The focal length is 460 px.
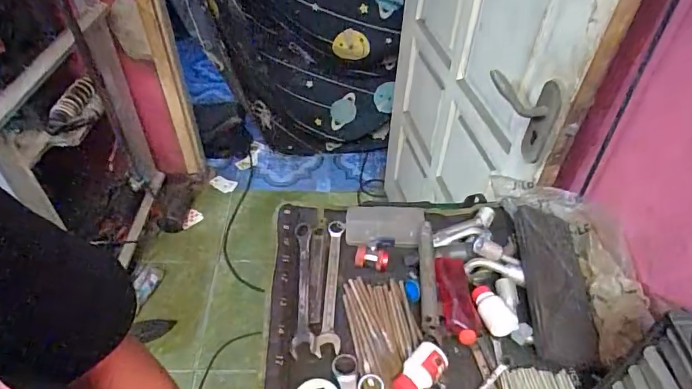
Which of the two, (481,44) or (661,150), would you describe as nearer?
(661,150)

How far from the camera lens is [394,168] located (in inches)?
65.35

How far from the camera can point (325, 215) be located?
2.413 feet

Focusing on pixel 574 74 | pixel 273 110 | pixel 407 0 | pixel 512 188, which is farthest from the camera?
pixel 273 110

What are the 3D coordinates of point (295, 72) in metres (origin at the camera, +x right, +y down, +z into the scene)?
(-0.192, -0.465, 1.740)

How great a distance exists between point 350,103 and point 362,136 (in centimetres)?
15.5

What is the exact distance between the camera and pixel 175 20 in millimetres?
1626

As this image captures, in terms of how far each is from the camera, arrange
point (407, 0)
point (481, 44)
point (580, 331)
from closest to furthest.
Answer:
point (580, 331) → point (481, 44) → point (407, 0)

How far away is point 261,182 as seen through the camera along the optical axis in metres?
1.880

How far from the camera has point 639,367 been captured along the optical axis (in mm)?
456

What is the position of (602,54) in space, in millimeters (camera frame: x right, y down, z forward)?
(340, -186, 605)

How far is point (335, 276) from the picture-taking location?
0.668m

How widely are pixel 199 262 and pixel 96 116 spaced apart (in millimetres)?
575

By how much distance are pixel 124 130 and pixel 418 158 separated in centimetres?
94.9

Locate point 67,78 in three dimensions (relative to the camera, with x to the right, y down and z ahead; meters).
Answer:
(-0.754, -0.315, 1.235)

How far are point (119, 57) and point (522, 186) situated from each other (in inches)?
49.86

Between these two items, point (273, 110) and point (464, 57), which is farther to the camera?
point (273, 110)

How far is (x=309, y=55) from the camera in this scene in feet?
5.504

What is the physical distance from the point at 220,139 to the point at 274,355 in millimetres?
1442

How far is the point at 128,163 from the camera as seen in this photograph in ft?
4.695

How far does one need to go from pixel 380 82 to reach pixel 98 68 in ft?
3.060

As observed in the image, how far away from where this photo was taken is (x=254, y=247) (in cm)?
161.3

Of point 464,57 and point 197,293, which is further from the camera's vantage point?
point 197,293
